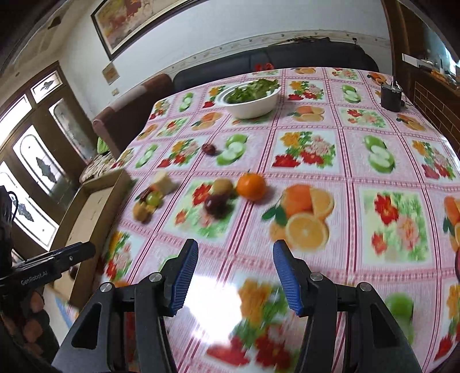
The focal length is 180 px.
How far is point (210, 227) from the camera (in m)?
0.213
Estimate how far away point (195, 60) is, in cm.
137.5
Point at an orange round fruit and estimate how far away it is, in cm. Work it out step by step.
Pixel: (251, 185)
Edge pixels: (238, 179), (265, 192)
Apparent size = sqrt((265 - 238)^2 + (192 - 179)^2) = 30 px
True size: about 3.5 cm
Distance = focal length * true size / apparent size = 180 * 3.5 / 30 = 21.0 cm
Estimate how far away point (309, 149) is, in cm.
24.8
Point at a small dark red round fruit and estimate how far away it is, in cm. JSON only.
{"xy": [208, 148], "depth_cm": 30.2}
